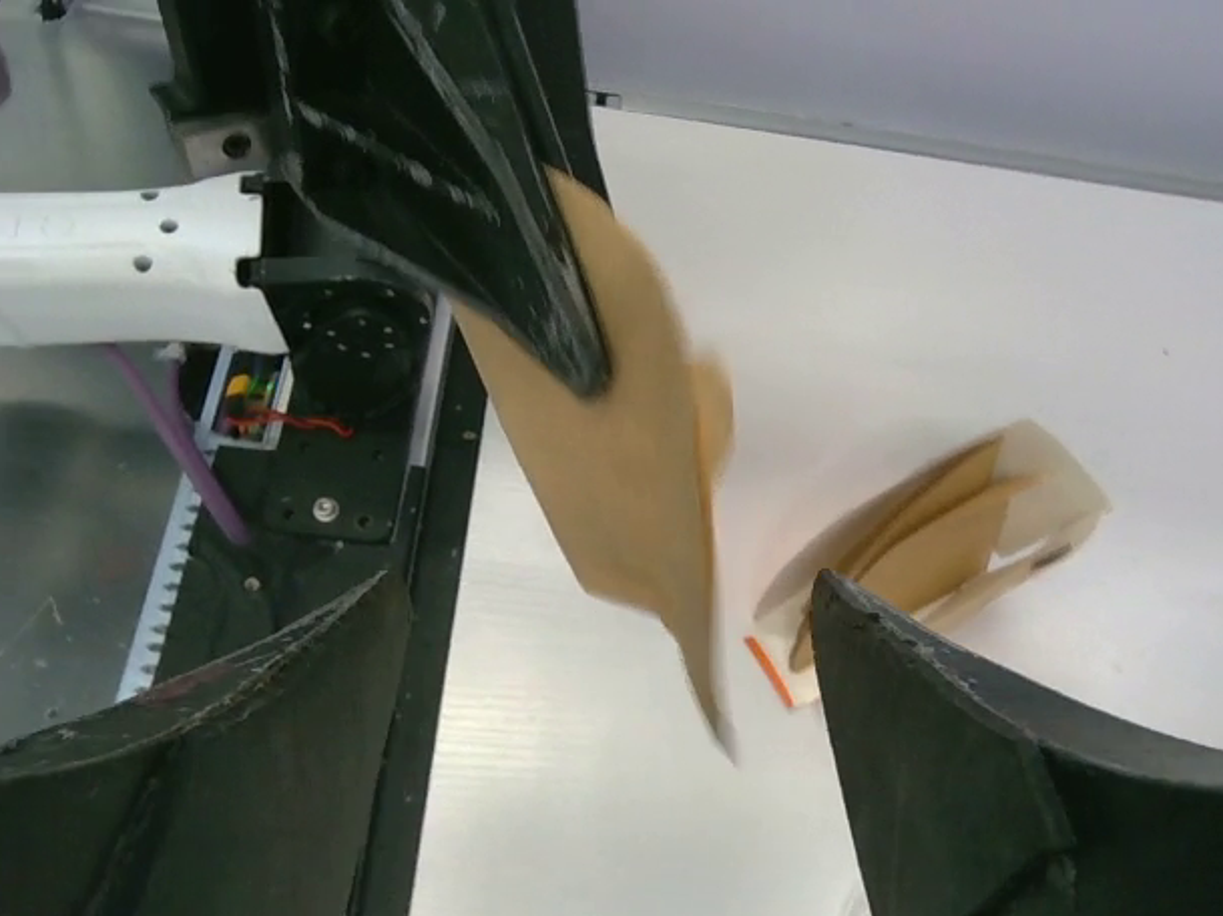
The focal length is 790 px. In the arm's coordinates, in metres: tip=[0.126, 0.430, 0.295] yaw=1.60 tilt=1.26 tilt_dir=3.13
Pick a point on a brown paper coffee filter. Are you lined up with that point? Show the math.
Brown paper coffee filter: pixel (617, 463)
Where the gripper would land, going straight down: (541, 727)
Error right in the image ~ 0.001 m
Error up in the image ~ 0.027 m
Image right, in the arm's axes = (cos(yaw), sin(yaw)) = (cos(1.60), sin(1.60)) = (-0.029, 1.000)
Image up, in the arm's axes = (-sin(yaw), cos(yaw)) = (-1.000, -0.029)
Move = error right * image right + error up * image up = 0.001 * (-0.029, 1.000) + 0.027 * (-1.000, -0.029) = (-0.027, 0.000) m
New position = tip + move = (0.126, 0.430) + (-0.027, 0.000) = (0.099, 0.430) m
Distance to move = sqrt((-0.027)**2 + 0.000**2) = 0.027 m
Lined up (within 0.02 m)? 0.027 >= 0.02, so no
